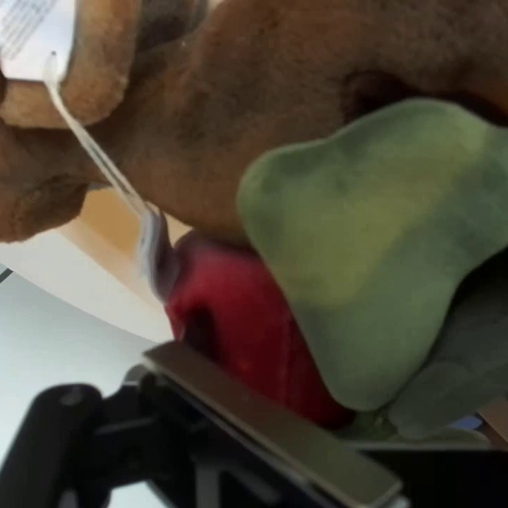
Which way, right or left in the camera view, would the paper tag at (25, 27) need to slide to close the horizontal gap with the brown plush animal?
right

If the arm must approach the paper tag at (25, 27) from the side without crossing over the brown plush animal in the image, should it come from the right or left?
left

